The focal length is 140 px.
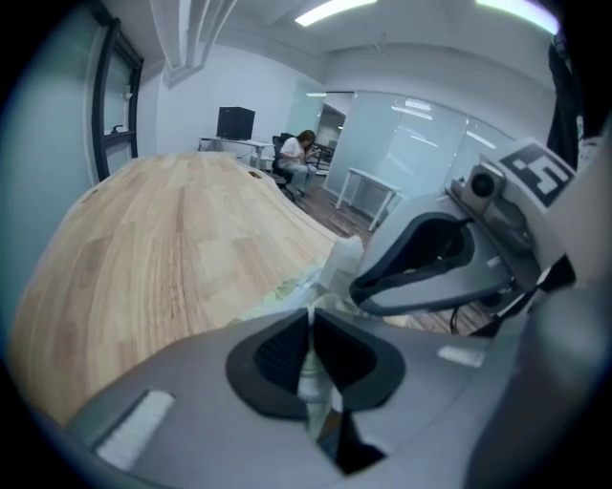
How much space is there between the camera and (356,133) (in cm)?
268.0

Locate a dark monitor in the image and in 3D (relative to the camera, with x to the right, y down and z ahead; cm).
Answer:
(236,122), at (-104.7, -173.8, 166.8)

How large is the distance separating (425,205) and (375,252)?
61 mm

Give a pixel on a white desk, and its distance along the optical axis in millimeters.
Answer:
(374, 179), 2028 millimeters

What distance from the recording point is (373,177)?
7.261ft

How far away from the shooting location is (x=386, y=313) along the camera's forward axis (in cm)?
7.2

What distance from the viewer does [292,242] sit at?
0.930 feet

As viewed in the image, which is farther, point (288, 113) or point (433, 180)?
point (288, 113)

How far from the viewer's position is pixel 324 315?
0.096 metres

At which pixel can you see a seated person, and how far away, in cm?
(295, 158), 198.7 cm

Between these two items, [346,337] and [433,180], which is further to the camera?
[433,180]

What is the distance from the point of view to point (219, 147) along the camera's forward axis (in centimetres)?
223.8

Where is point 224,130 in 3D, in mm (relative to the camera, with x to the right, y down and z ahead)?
(-1295, -1708, 1749)

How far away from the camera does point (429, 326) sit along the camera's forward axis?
1.045 meters

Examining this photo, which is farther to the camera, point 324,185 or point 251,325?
point 324,185

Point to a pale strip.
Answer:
(312, 376)

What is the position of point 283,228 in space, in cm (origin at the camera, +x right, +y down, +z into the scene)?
(-5.2, -2.3, 31.3)

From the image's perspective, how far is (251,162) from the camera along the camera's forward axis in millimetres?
2880

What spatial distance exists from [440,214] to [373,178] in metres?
2.428

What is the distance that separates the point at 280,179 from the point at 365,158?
1839mm

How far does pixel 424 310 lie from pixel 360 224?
251.9 centimetres

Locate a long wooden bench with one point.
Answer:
[163, 248]
